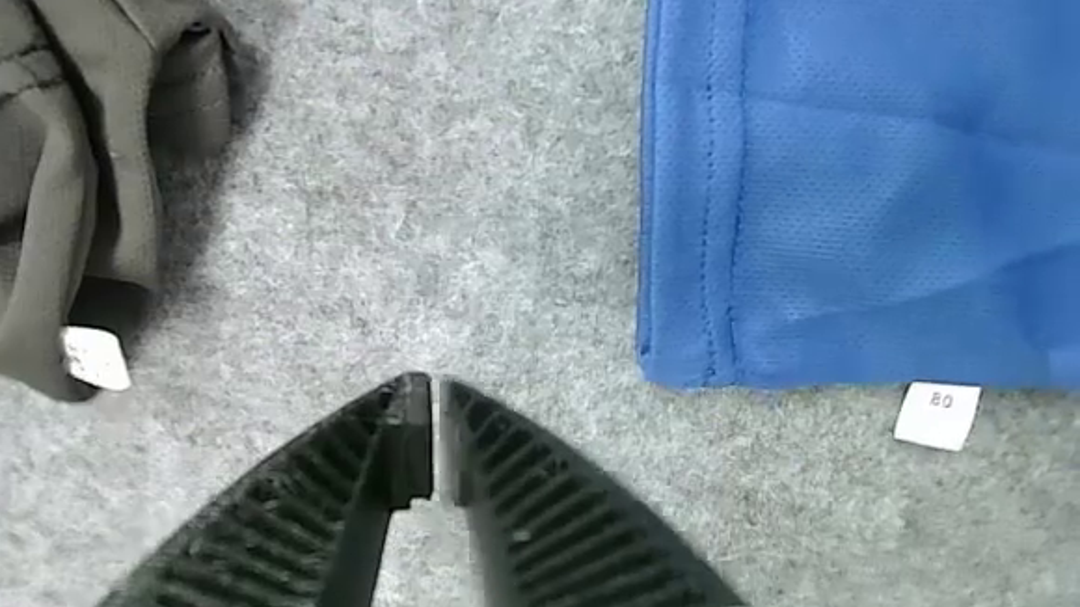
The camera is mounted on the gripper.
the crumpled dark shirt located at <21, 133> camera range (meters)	0.167
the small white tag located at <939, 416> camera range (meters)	0.187
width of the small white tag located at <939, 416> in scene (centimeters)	1.6
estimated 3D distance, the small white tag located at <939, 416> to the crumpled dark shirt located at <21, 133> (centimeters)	20.1
